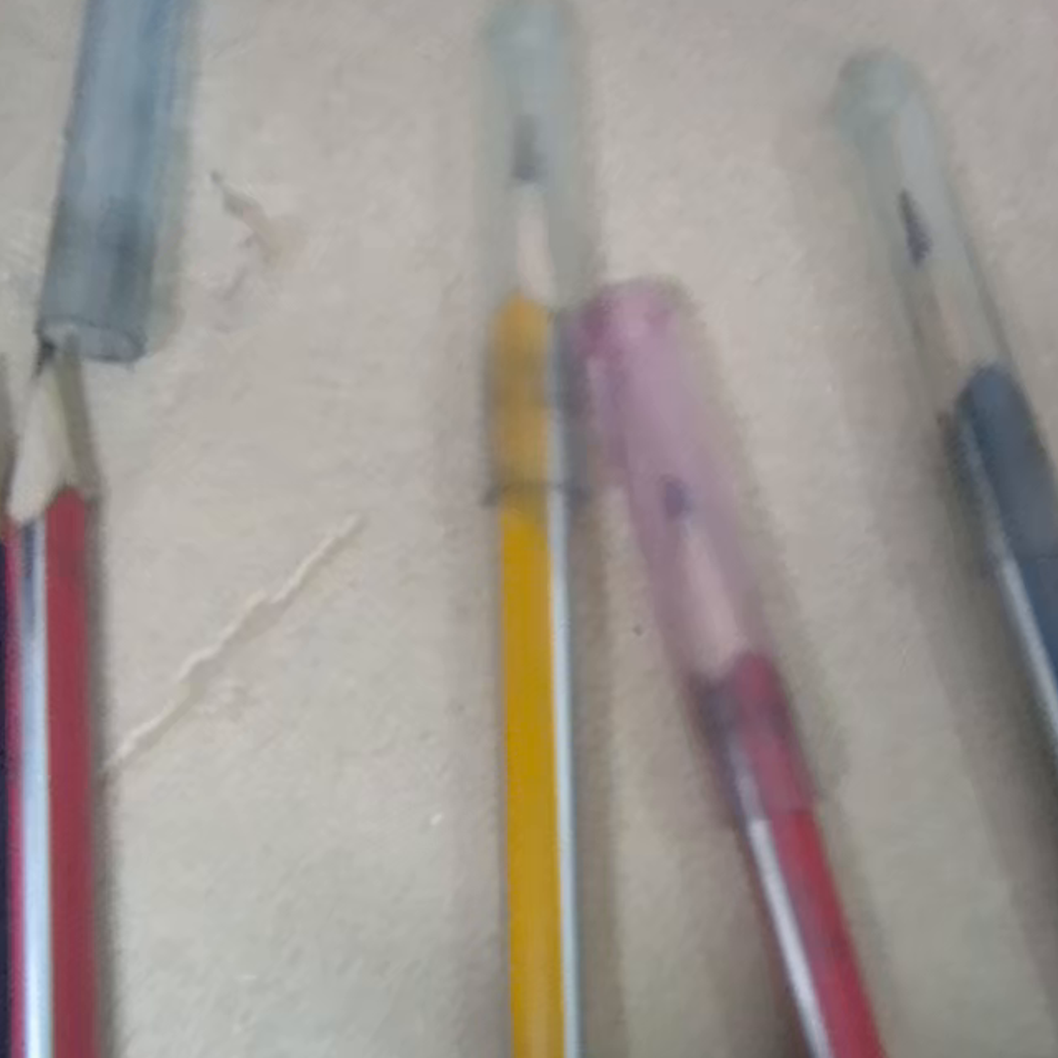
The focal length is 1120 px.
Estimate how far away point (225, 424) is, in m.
0.11
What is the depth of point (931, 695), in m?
0.10
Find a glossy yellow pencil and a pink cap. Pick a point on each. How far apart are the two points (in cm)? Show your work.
Glossy yellow pencil: pixel (534, 157), depth ≈ 11.4 cm
Pink cap: pixel (655, 433), depth ≈ 10.9 cm
Gap across the image ≈ 3.0 cm
Depth gap = 11.4 − 10.9 = 0.5 cm
Distance = √(gap across the image² + depth gap²) = √(3.0² + 0.5²) = 3.0 cm
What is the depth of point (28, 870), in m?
0.10
